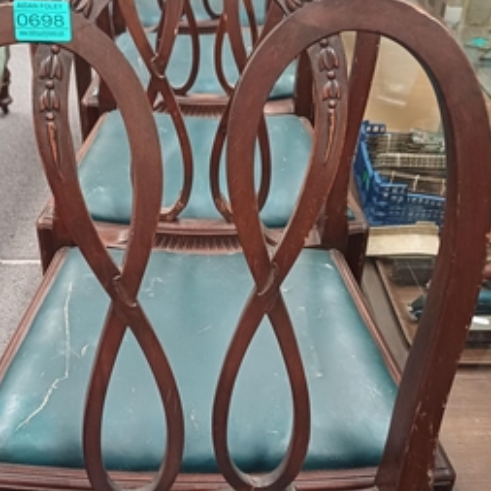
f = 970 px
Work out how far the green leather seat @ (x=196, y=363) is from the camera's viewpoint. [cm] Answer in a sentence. The range from the camera to the green leather seat @ (x=196, y=363) is 101 centimeters.
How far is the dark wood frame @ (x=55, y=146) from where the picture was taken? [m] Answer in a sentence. Measured from the camera, the dark wood frame @ (x=55, y=146) is 0.76 meters away.
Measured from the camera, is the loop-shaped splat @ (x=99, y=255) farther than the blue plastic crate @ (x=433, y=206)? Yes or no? no
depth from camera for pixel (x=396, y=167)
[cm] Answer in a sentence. The distance from the camera to pixel (x=396, y=167) is 164 centimeters.
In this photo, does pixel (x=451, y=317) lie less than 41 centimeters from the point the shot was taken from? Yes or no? no
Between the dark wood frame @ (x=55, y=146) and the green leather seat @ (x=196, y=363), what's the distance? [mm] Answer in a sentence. The estimated distance from the green leather seat @ (x=196, y=363) to the dark wood frame @ (x=55, y=146) is 336 millimeters.
